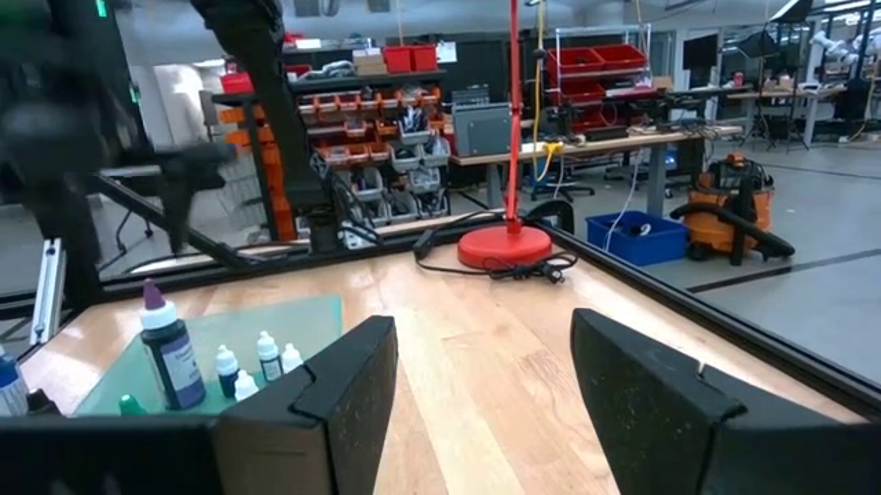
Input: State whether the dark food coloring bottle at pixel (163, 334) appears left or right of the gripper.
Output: left
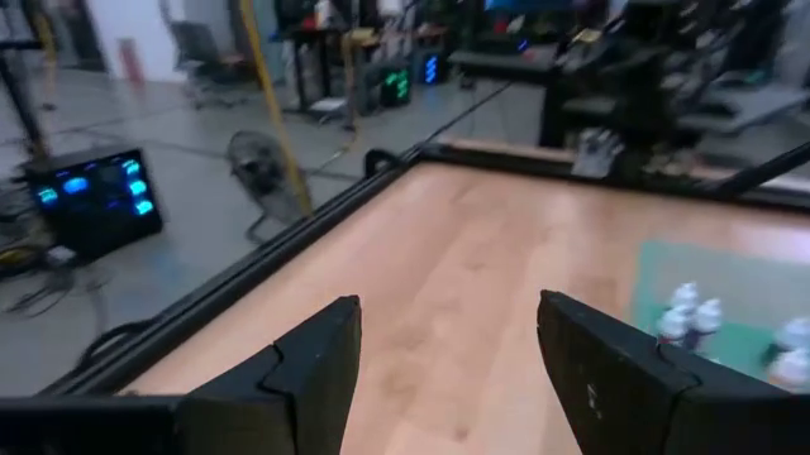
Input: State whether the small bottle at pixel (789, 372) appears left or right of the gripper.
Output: right
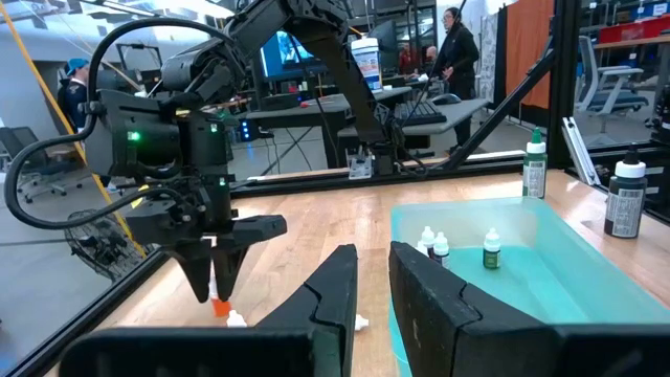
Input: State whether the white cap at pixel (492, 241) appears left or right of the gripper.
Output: right
